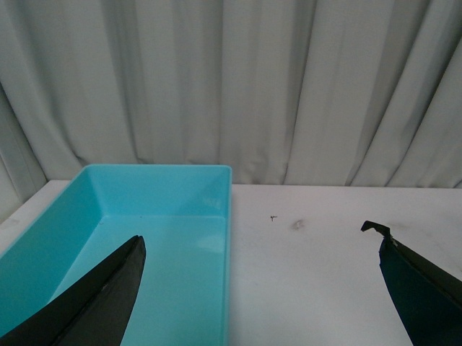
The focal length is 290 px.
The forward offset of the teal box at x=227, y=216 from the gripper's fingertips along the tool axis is 236 millimetres.
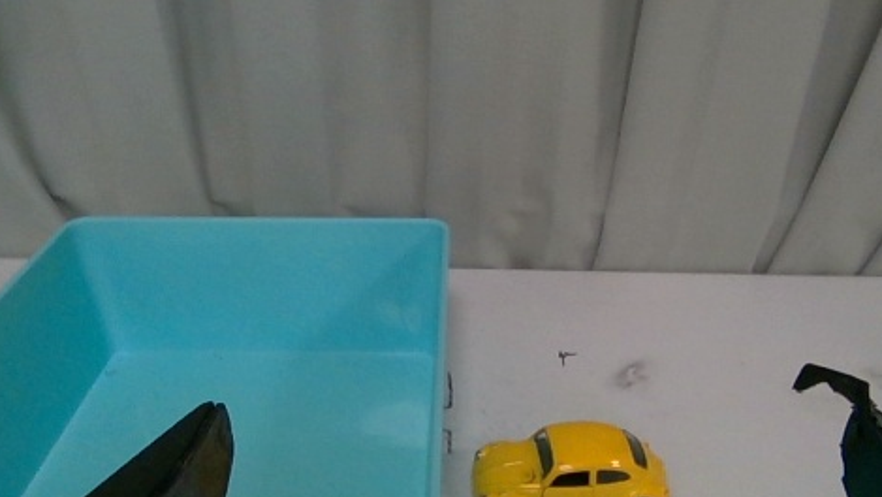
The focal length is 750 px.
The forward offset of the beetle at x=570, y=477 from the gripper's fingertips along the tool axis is 195 millimetres.
